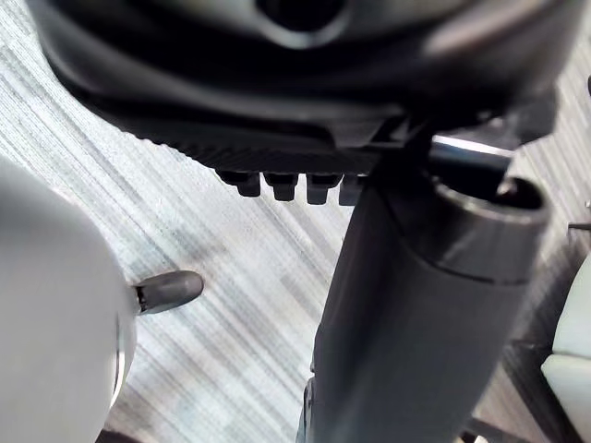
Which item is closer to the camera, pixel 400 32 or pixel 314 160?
pixel 400 32

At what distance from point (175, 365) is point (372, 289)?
60.4 centimetres

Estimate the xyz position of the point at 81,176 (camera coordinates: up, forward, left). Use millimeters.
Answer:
(105, 493, 408)

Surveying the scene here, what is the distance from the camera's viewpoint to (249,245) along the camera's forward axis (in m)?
0.597

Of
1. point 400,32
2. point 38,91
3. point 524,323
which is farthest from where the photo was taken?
point 524,323

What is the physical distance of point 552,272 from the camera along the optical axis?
1090 mm

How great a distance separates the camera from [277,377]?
0.608 meters

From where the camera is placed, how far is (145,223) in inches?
20.63

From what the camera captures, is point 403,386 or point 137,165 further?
point 137,165

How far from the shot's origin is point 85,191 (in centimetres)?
49.4

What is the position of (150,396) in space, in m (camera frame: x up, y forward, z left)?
(-0.304, 0.515, 0.295)

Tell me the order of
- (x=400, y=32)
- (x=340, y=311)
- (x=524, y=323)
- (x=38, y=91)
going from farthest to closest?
(x=524, y=323)
(x=38, y=91)
(x=340, y=311)
(x=400, y=32)

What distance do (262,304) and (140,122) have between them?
582 mm

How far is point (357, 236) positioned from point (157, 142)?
0.160ft

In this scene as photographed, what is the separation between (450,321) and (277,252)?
1.914ft

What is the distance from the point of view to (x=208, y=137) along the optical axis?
54 mm

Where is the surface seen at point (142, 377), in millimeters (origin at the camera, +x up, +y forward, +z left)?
(-265, 511, 308)

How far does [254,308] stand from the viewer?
596 millimetres

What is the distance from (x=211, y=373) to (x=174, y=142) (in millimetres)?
605

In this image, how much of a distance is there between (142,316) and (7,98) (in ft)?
1.463

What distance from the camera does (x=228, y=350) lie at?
57.2 cm

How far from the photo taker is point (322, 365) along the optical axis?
0.064 meters

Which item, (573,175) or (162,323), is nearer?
(162,323)
